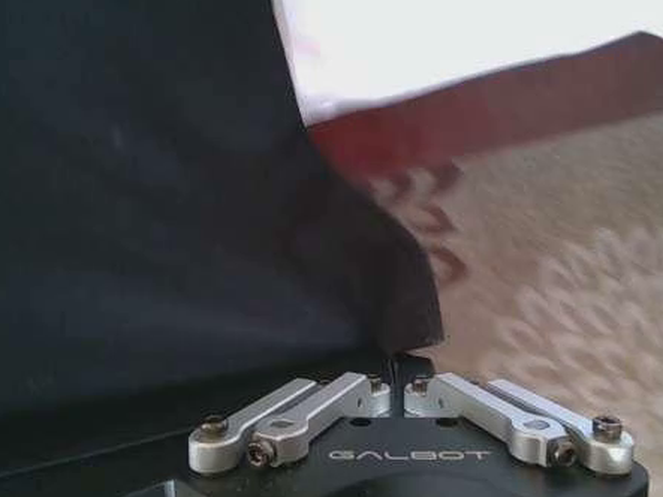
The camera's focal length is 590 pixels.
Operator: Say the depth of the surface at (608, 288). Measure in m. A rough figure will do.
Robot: 0.67 m.
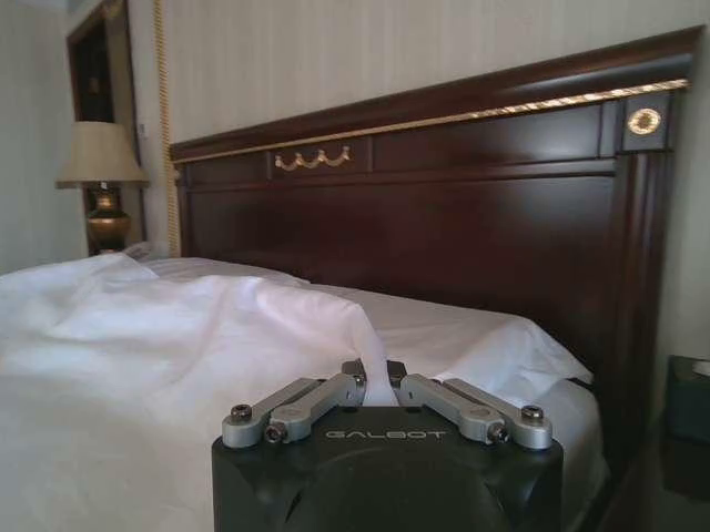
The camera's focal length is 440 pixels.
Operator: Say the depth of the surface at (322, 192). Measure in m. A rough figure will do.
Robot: 1.36 m.
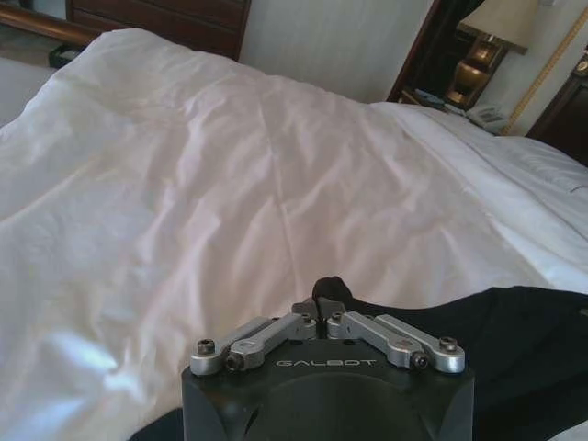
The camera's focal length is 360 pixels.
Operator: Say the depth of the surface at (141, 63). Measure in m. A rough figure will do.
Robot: 1.02 m.
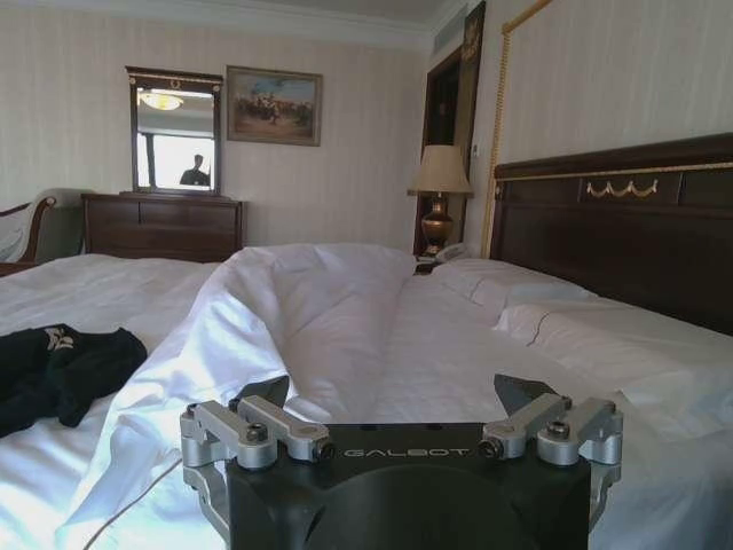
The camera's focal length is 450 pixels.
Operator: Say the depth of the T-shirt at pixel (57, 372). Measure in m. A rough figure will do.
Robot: 0.69 m.
